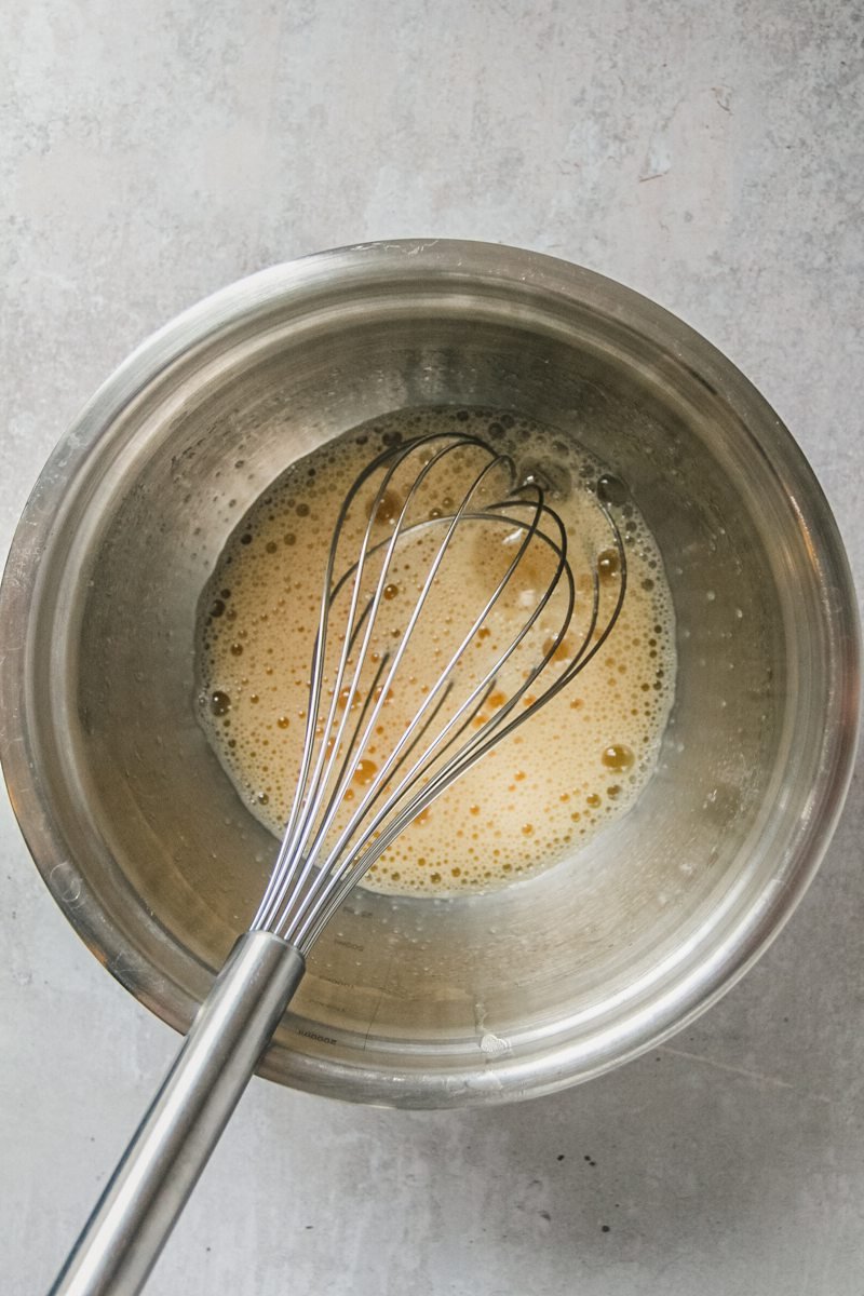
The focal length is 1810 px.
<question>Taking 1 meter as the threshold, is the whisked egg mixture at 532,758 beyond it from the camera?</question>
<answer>No</answer>
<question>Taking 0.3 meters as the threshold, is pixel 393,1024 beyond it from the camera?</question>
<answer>Yes</answer>
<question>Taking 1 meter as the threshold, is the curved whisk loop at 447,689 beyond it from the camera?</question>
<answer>No</answer>
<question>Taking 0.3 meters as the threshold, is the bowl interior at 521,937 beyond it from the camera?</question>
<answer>Yes</answer>
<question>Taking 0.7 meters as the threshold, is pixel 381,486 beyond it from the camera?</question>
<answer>No</answer>
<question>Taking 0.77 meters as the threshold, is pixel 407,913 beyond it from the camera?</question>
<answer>No</answer>
